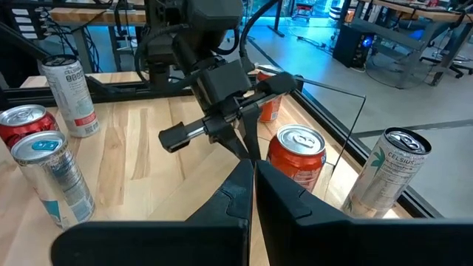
<question>What is the remaining forward travel for the fingers to reach the pale can at pixel (x=61, y=66)?
A. 12.7 inches B. 23.2 inches</question>
<answer>A. 12.7 inches</answer>
<question>Need to align with the pale can at pixel (x=61, y=66): what's my horizontal and vertical correction?
A. right: 11.9 inches / up: 0.7 inches B. left: 11.9 inches / up: 0.7 inches</question>
<answer>B. left: 11.9 inches / up: 0.7 inches</answer>
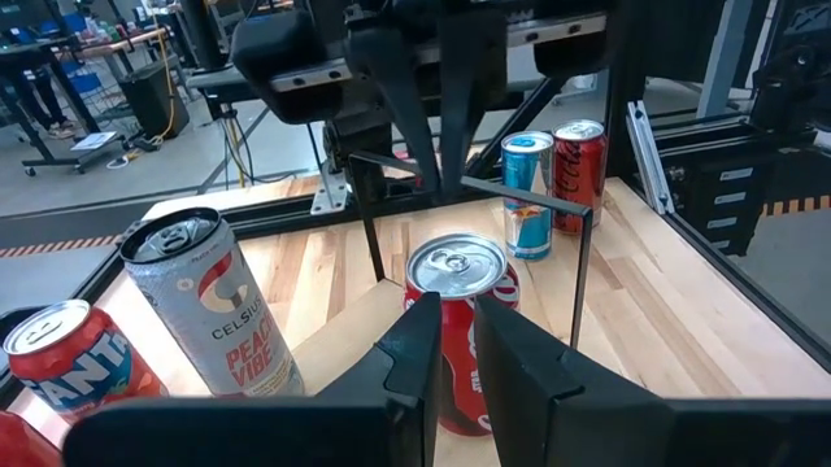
<question>What is the remaining forward travel for the fingers to reach the red can at pixel (x=75, y=362)?
A. 6.2 inches B. 3.2 inches</question>
<answer>A. 6.2 inches</answer>
<question>Need to align with the red can at pixel (x=75, y=362): what's my horizontal and vertical correction?
A. right: 10.3 inches / down: 5.3 inches B. left: 10.3 inches / down: 5.3 inches C. right: 10.3 inches / up: 5.3 inches D. left: 10.3 inches / up: 5.3 inches</question>
<answer>B. left: 10.3 inches / down: 5.3 inches</answer>
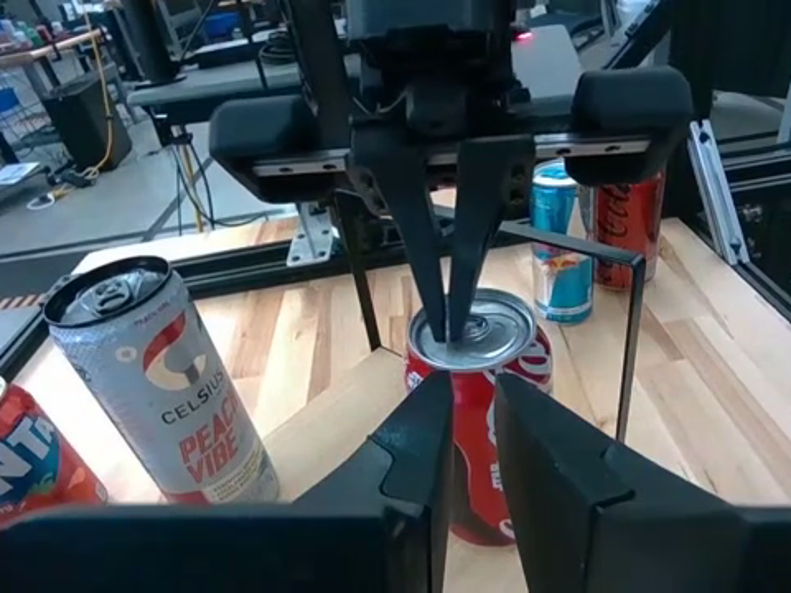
<question>What is the remaining forward travel for the fingers to reach the slim blue can at pixel (x=561, y=200)?
A. 28.6 inches B. 18.9 inches C. 12.5 inches</question>
<answer>C. 12.5 inches</answer>
